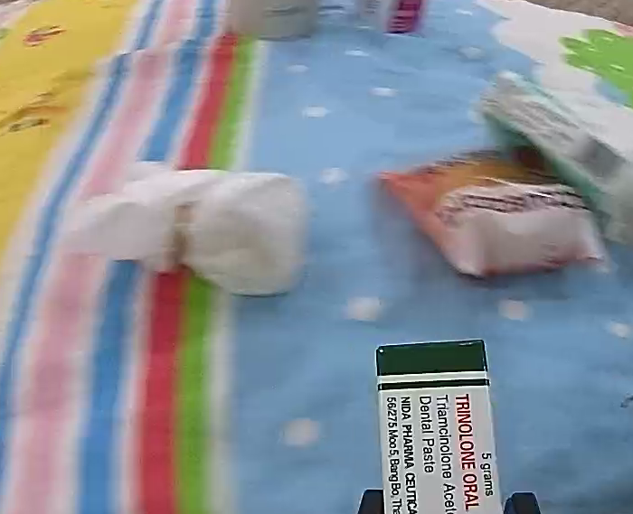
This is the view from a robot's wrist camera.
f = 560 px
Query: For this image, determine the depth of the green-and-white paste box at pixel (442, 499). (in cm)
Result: 9.4 centimeters
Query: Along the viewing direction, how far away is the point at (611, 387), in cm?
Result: 18.0 centimeters
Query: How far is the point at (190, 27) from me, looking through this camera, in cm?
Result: 36.4 centimeters
